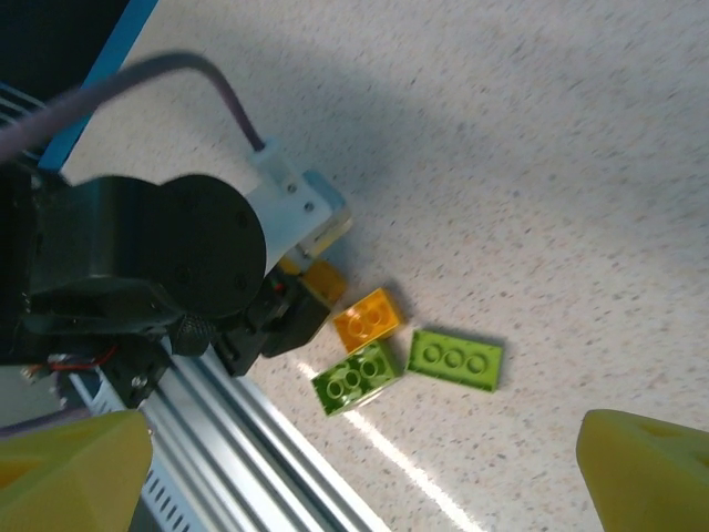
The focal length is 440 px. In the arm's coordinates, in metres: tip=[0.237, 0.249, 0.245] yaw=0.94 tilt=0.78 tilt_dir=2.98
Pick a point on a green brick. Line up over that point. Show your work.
Green brick: at (444, 357)
Where the gripper would land: (496, 388)
Offset right in the picture ≈ -0.034 m
Offset up in the picture ≈ 0.021 m
Picture right, in the arm's axes = (cos(yaw), sin(yaw)) = (cos(0.94), sin(0.94)) = (0.590, 0.808)
Picture up, in the arm's axes = (-sin(yaw), cos(yaw)) = (-0.808, 0.590)
Move = offset right * picture right + offset up * picture up = -0.034 * (0.590, 0.808) + 0.021 * (-0.808, 0.590) = (-0.037, -0.015) m
Target = tip + move = (0.237, 0.249) + (-0.037, -0.015) = (0.200, 0.234) m
Distance to move = sqrt((-0.037)^2 + (-0.015)^2) = 0.040 m
Already lined up (within 0.02 m)? 0.040 >= 0.02, so no
